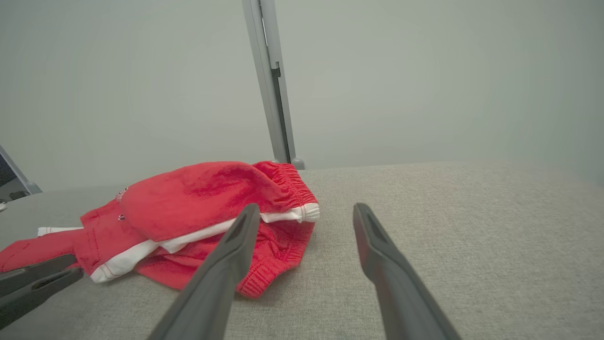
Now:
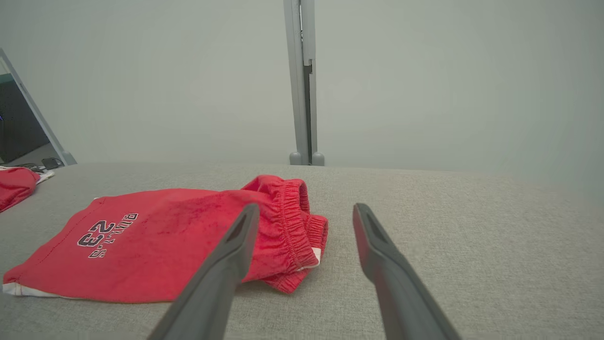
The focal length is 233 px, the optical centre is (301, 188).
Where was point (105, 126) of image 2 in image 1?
[69, 151]
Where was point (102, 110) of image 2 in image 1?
[64, 134]
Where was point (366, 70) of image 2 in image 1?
[336, 67]
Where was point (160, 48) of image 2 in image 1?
[119, 64]
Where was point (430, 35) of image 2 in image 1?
[396, 27]
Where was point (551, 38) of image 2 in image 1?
[517, 19]
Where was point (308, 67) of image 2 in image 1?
[276, 70]
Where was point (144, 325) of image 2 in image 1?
out of view
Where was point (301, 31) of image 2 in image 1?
[264, 33]
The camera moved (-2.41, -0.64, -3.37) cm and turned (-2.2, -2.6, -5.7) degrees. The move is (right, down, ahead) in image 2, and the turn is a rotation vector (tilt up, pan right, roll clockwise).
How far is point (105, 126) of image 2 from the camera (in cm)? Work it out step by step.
Same point in image 1: (69, 151)
Lens distortion: too large to triangulate
Depth by eye ≈ 82.6 cm
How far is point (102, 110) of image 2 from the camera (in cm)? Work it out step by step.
Same point in image 1: (64, 134)
Lens distortion: too large to triangulate
Depth by eye ≈ 78.8 cm
